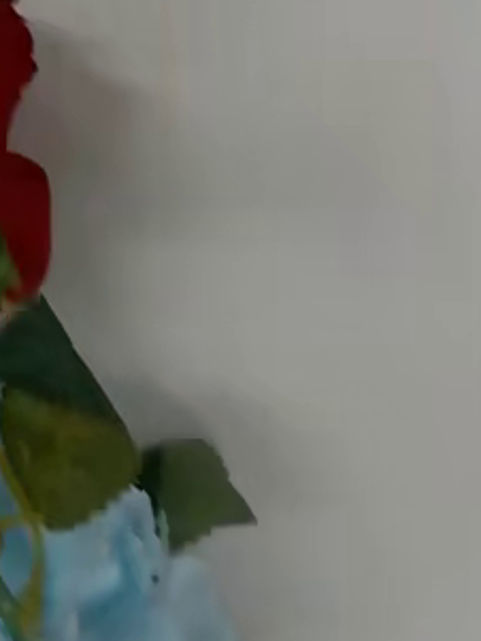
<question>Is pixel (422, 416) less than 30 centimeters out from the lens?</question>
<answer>Yes.</answer>
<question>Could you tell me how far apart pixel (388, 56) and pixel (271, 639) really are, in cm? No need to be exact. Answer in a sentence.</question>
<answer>The distance separating pixel (388, 56) and pixel (271, 639) is roughly 15 centimeters.</answer>
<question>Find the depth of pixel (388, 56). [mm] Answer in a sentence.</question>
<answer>Looking through the camera, pixel (388, 56) is about 185 millimeters away.</answer>
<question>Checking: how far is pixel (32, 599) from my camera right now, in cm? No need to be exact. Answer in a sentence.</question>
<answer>The distance from the camera to pixel (32, 599) is 16 centimeters.</answer>
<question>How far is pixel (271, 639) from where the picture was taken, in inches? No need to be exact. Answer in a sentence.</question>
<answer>From where the picture was taken, pixel (271, 639) is about 8 inches away.</answer>
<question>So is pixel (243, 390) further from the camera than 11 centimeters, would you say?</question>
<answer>Yes.</answer>
